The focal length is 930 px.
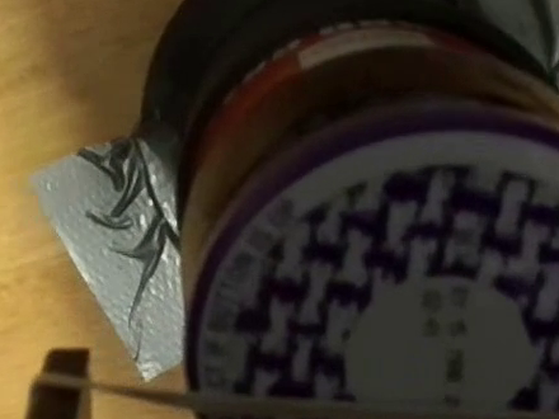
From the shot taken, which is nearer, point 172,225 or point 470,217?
point 470,217

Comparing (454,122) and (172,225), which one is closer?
(454,122)

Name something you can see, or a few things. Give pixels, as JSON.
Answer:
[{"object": "pale rubber band", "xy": [416, 417]}]

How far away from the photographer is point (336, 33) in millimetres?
168

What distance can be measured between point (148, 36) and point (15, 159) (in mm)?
51

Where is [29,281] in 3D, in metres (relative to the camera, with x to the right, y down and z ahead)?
(-0.073, 0.021, 0.266)

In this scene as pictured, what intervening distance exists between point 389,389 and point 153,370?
157 mm

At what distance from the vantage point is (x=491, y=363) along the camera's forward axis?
12.8 cm

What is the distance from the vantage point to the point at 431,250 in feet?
0.40

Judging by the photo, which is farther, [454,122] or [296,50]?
[296,50]

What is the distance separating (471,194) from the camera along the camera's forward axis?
120 mm

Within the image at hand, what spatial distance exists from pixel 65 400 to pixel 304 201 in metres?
0.05

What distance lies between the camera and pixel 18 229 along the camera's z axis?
0.857 ft

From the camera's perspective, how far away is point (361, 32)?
16.5 cm

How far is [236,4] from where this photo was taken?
231 mm

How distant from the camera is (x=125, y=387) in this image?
0.877 feet

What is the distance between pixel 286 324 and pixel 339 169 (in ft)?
0.07

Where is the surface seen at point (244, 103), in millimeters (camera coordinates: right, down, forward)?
(-6, -18, 159)
